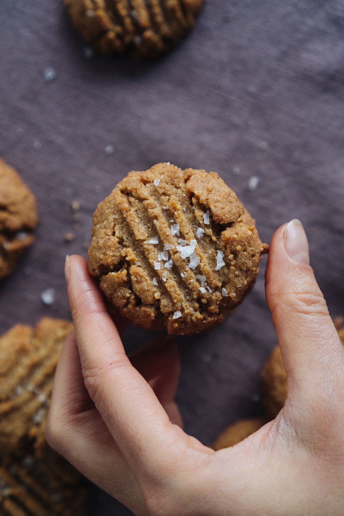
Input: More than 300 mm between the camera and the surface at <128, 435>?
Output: no
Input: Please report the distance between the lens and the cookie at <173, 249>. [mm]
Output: Around 154 mm.
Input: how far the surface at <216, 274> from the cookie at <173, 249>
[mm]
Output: ~17 mm
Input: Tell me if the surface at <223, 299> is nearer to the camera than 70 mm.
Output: no
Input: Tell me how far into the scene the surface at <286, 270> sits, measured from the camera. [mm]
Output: Its depth is about 166 mm.
